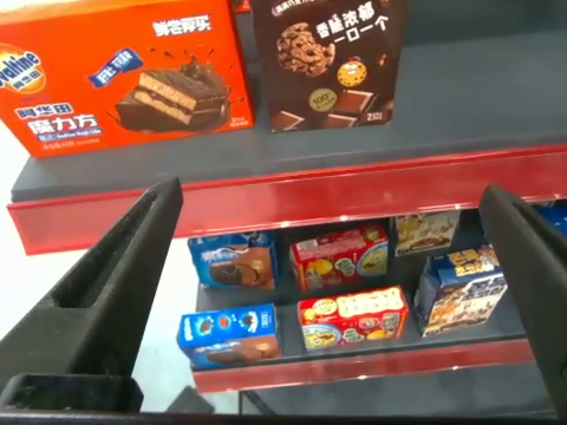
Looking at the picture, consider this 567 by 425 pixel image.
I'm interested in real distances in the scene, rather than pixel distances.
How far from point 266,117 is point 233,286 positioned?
307 mm

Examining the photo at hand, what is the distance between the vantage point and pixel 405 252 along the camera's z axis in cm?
45.9

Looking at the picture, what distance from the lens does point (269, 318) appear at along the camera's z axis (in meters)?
0.382

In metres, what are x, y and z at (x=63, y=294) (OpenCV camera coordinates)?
(-0.046, 0.017, 0.083)

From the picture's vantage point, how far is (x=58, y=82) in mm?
172

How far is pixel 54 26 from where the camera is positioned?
15.5cm

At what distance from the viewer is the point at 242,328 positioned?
379mm

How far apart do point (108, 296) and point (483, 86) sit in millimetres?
209

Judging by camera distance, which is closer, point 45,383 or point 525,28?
point 45,383

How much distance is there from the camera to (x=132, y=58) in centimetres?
16.6

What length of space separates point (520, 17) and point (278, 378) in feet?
1.297

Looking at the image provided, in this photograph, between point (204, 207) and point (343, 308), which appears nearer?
point (204, 207)

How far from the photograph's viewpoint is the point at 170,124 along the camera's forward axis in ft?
0.631

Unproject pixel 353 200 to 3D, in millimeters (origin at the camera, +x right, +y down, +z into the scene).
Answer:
(33, -6, 182)

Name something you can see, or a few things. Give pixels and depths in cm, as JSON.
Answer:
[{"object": "orange box", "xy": [98, 71], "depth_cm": 16.9}]

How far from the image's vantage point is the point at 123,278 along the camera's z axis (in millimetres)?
89

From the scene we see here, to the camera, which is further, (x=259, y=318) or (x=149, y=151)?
(x=259, y=318)

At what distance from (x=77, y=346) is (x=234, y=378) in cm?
38.8
